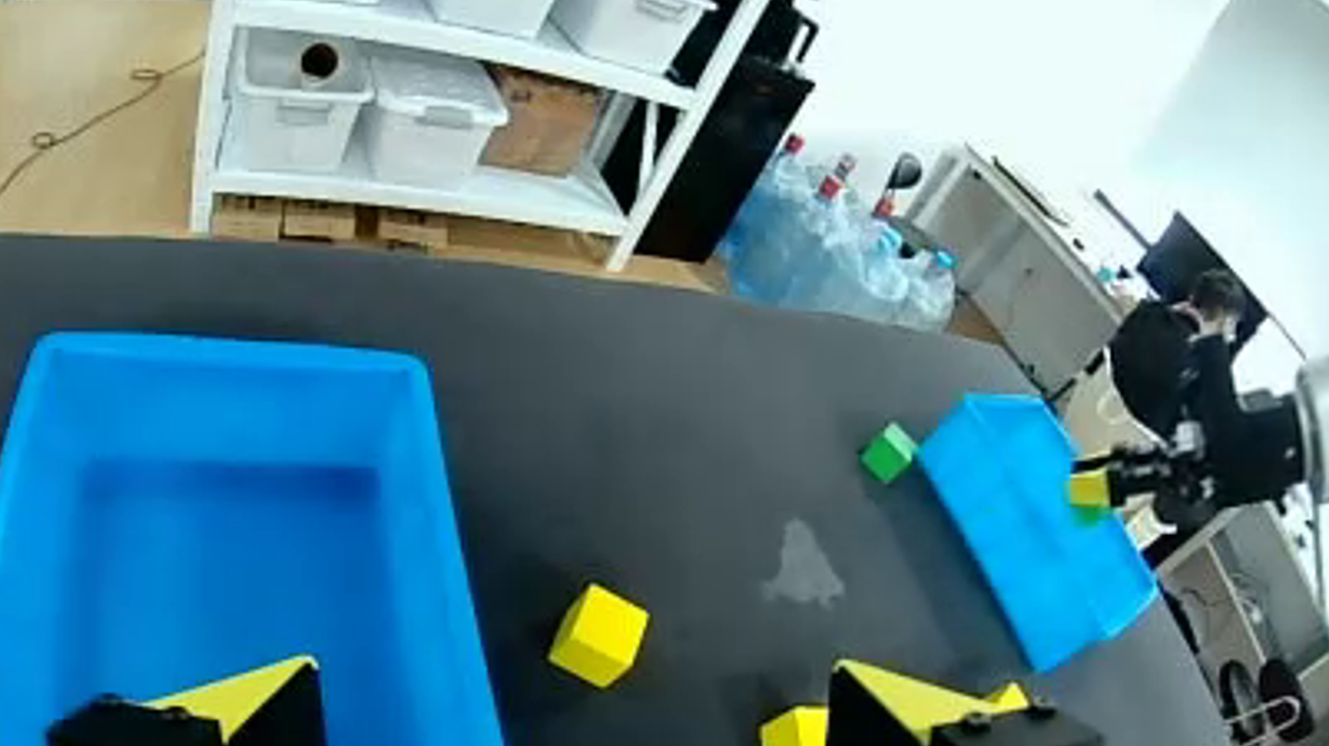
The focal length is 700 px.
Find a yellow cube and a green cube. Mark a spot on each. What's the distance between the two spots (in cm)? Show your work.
Yellow cube: pixel (601, 631), depth ≈ 29.0 cm
Green cube: pixel (889, 452), depth ≈ 48.8 cm
Difference across the image ≈ 23.6 cm
Depth difference = 48.8 - 29.0 = 19.8 cm
Distance = sqrt(difference across the image^2 + depth difference^2) = sqrt(23.6^2 + 19.8^2) = 30.8 cm
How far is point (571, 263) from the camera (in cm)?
185.6
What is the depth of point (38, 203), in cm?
123.6
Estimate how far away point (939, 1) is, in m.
1.996
